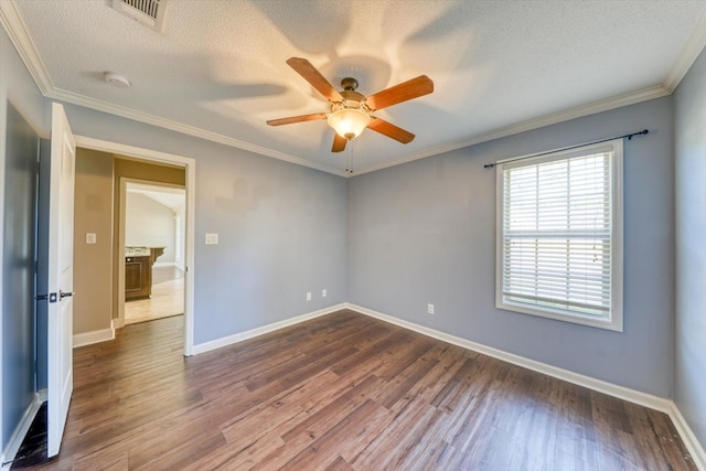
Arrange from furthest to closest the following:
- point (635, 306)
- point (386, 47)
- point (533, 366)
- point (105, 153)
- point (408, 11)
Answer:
1. point (105, 153)
2. point (533, 366)
3. point (635, 306)
4. point (386, 47)
5. point (408, 11)

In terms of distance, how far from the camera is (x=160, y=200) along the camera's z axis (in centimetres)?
956

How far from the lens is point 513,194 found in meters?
2.62

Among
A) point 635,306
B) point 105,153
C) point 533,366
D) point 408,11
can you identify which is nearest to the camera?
point 408,11

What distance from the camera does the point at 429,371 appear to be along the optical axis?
246 cm

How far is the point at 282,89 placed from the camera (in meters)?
1.96

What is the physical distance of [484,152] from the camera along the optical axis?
2.81m

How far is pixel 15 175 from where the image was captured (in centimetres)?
151

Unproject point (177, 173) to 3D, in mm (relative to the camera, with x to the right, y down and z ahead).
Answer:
(-2784, -978, 3975)

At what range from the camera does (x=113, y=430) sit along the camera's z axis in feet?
5.46

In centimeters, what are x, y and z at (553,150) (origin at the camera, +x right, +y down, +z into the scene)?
(187, -79, 234)

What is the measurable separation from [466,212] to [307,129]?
204 centimetres

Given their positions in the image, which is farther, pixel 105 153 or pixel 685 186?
pixel 105 153

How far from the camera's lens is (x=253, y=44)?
1508 millimetres

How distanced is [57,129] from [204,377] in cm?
215

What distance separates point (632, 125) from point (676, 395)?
6.68 ft

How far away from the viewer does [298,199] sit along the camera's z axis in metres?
3.74

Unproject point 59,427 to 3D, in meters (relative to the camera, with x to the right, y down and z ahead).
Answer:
(-1.74, 1.14, 1.49)

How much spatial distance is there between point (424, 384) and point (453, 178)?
227 centimetres

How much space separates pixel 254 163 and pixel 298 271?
5.32ft

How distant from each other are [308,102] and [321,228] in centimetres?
220

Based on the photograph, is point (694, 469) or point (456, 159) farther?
point (456, 159)
